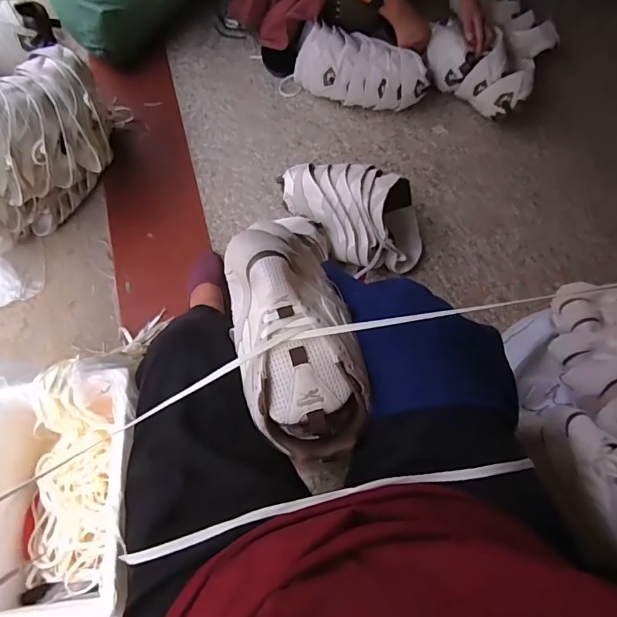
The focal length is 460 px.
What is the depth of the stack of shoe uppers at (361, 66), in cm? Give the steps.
Edge pixels: (298, 52), (425, 92)
True size ~ 33.3 cm
Size in the image = sqrt((425 - 298)**2 + (92 - 52)**2) = 133 px
Distance = focal length * true size / size in the image = 460 * 33.3 / 133 = 115.2 cm
